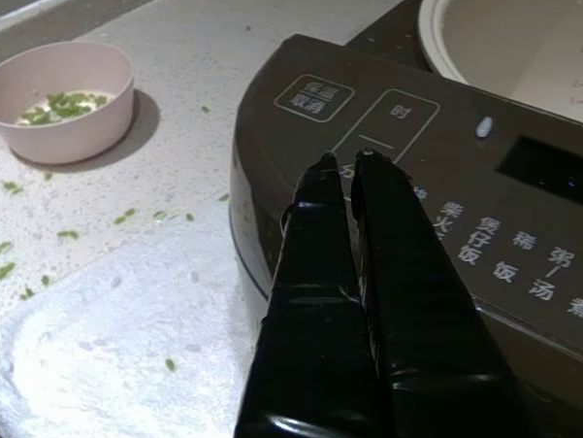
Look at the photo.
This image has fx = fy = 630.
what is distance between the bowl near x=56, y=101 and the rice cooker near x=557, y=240 about 18.9 in
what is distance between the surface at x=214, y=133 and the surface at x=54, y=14 about 8.9 in
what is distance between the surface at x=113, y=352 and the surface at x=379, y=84 about 9.4 in
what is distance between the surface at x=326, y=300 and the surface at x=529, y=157 about 3.9 in
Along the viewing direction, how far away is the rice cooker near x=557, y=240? about 5.9 in
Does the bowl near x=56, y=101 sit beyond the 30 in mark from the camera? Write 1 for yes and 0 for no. 0
